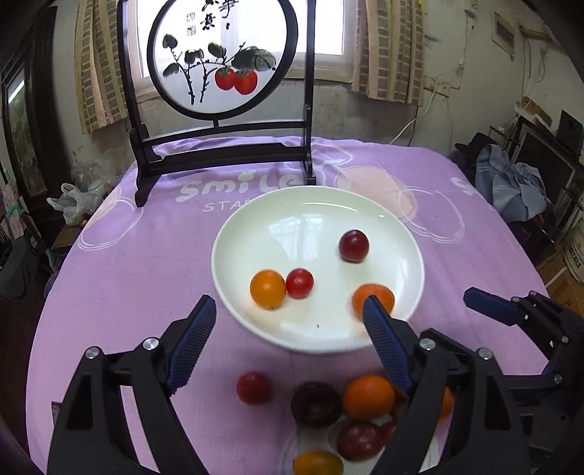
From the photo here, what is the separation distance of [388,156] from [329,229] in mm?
305

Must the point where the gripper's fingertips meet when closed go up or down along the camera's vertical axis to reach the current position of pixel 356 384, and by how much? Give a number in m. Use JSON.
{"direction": "down", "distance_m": 0.085}

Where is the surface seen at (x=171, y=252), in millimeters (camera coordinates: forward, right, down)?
(289, -167, 17)

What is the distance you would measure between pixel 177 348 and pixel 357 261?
23.8cm

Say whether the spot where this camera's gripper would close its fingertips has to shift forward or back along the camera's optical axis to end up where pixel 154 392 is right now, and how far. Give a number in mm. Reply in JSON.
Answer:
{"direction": "back", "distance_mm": 83}

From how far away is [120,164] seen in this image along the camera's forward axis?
0.937 metres

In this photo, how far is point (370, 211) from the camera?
32.3 centimetres

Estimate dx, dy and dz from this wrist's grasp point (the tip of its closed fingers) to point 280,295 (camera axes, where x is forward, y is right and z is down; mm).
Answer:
(89, -8, 19)

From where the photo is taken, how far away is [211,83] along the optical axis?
0.994 feet

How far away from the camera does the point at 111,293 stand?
232mm

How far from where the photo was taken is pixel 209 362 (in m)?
0.193

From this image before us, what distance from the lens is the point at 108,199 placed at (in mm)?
372

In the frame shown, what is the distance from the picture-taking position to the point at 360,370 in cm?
18.8

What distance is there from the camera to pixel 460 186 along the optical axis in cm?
40.8

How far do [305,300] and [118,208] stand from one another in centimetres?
40.7

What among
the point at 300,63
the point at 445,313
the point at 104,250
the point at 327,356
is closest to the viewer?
the point at 327,356

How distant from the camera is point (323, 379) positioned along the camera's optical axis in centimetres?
18.5

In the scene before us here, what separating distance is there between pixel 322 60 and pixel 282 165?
0.733 m

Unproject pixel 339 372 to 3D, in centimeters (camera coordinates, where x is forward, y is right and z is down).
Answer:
(18.8, 4.9, 12.9)

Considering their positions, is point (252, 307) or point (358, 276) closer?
point (252, 307)

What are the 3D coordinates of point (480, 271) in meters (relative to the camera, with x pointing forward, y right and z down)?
(0.257, 0.306, 0.049)

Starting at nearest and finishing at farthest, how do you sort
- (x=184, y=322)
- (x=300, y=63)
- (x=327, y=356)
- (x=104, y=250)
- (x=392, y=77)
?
(x=184, y=322), (x=327, y=356), (x=104, y=250), (x=392, y=77), (x=300, y=63)

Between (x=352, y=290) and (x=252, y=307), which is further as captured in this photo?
(x=352, y=290)

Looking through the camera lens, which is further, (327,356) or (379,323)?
(327,356)

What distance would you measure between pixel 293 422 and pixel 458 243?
35.3 centimetres

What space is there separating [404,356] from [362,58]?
962mm

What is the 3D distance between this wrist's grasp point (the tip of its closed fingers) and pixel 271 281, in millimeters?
89
